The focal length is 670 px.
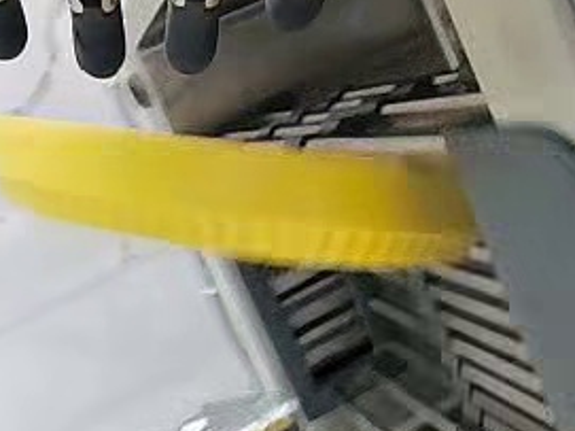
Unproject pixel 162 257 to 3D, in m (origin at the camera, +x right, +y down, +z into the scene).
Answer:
(-0.111, 0.040, 0.600)

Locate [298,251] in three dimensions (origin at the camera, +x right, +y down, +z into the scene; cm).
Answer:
(0.3, 1.1, 20.9)

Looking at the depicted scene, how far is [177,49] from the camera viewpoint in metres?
0.18

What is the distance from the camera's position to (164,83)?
0.42 metres

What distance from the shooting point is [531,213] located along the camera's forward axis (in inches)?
5.07

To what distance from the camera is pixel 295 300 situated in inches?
18.47

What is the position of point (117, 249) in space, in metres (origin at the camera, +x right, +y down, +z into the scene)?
(-0.149, 0.032, 0.585)

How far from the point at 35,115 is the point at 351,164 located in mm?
412

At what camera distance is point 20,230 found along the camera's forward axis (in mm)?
551

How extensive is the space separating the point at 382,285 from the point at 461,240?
25.2 cm

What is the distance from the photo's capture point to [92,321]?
58.5 cm

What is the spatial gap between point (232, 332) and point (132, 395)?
0.11 metres

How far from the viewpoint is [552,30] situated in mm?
108

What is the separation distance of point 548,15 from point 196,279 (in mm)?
528

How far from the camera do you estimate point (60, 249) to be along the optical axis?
56.6 centimetres

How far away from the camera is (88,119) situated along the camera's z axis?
0.56 metres
